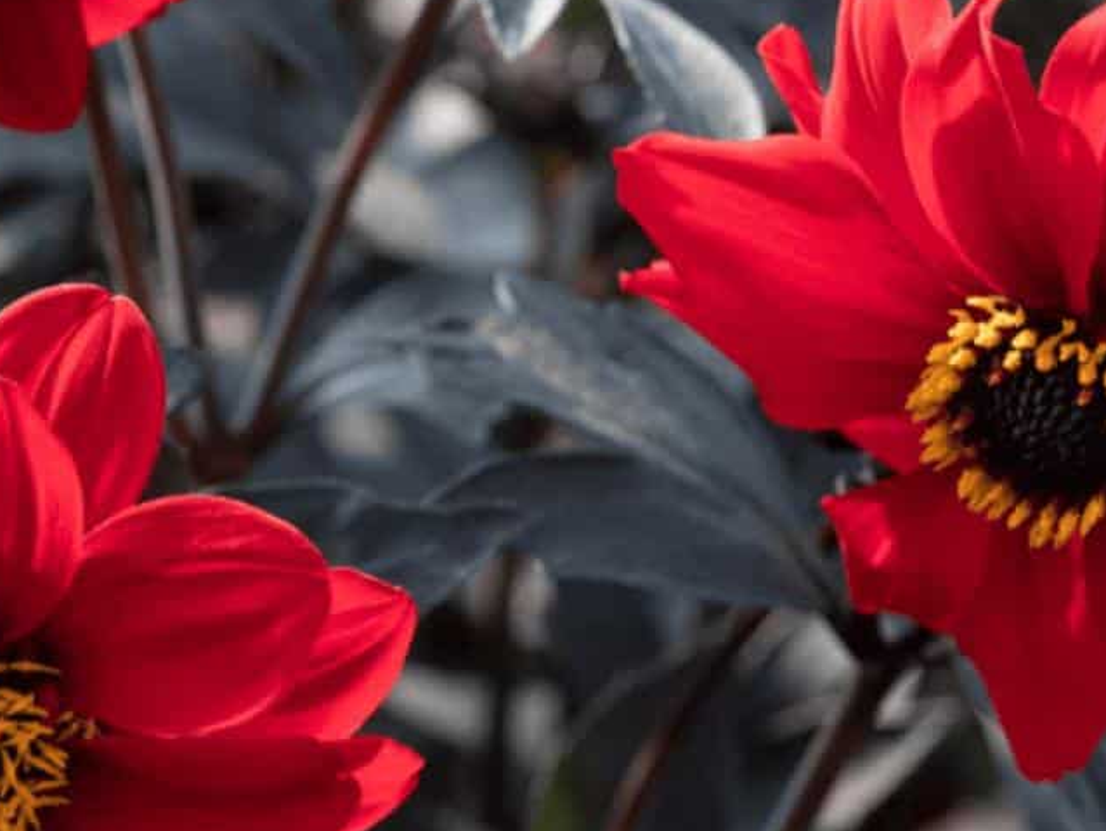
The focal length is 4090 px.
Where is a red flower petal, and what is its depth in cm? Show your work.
Location: (787, 271)
Edges: (642, 137), (912, 387)
Size in pixels = sqrt((912 - 642)^2 + (387 - 137)^2) = 368 px
Real size: about 3.1 cm
Depth = focal length * real size / size in pixels = 4090 * 3.1 / 368 = 34.5 cm
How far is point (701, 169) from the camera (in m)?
0.346
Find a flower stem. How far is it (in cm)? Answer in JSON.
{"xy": [340, 198], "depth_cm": 41.2}
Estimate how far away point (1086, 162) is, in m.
0.340
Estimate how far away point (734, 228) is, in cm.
34.6
